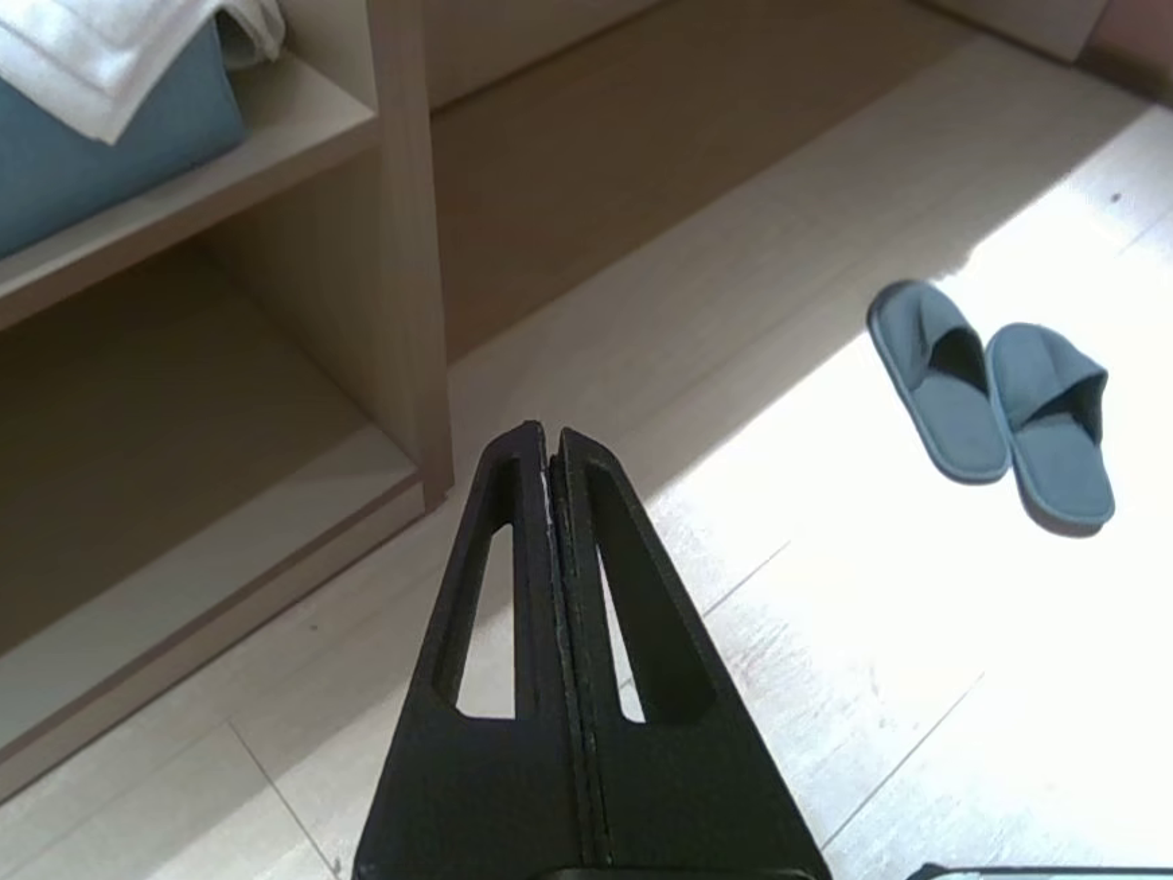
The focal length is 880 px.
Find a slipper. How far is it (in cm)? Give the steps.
Location: (926, 338)
Endpoints: (904, 402), (983, 362)
Span in the image = √((983 - 904)² + (402 - 362)²) = 89 px
Actual span ≈ 9.0 cm
Depth = focal length × actual span / span in the image = 880 × 9.0 / 89 = 89.0 cm
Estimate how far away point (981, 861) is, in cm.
65.9
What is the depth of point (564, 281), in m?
1.051
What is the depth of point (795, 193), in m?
1.137
